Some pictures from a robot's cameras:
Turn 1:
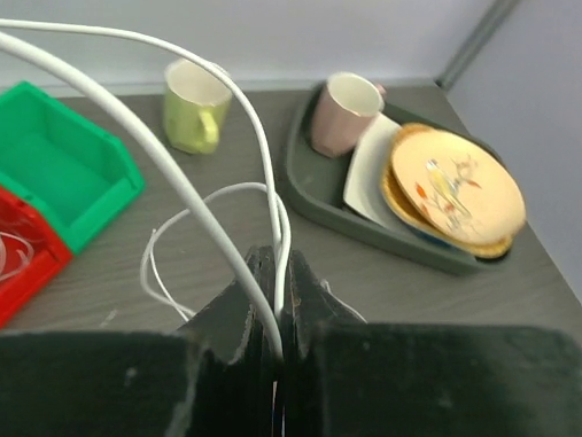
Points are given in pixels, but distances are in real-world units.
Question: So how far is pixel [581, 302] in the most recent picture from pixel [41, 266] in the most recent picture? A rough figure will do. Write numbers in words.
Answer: Thirty-one inches

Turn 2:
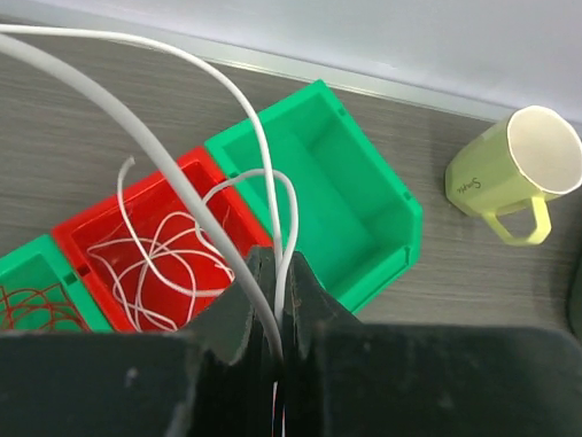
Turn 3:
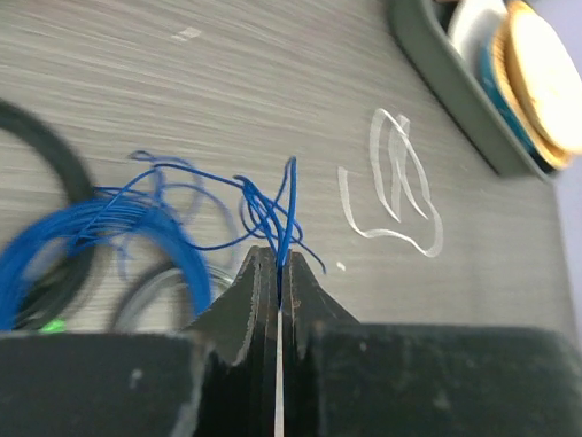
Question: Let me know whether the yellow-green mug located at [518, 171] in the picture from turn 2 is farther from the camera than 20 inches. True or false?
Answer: False

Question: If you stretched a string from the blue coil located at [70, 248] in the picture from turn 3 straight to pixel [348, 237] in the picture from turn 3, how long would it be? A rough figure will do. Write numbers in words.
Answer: Ten inches

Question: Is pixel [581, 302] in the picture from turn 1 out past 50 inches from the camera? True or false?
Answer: False

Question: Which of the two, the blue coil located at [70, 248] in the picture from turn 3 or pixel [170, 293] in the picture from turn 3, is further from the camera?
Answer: Pixel [170, 293] in the picture from turn 3

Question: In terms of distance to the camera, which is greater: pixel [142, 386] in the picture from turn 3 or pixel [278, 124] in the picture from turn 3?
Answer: Pixel [278, 124] in the picture from turn 3

